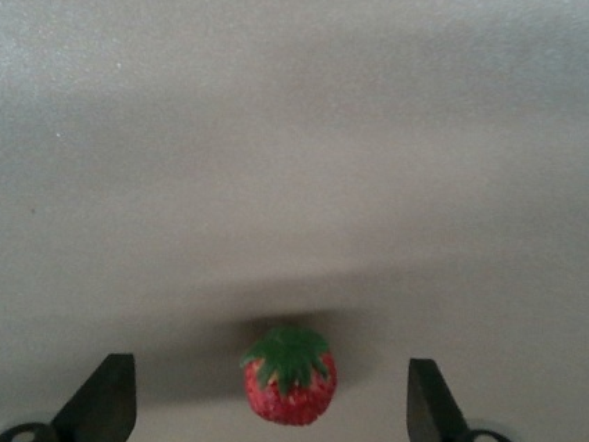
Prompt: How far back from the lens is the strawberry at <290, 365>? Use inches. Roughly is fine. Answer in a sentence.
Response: The camera is separated from the strawberry at <290, 365> by 7 in.

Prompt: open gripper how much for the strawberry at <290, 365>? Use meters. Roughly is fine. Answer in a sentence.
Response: To fit around the strawberry at <290, 365>, the fingers should spread 0.03 m.

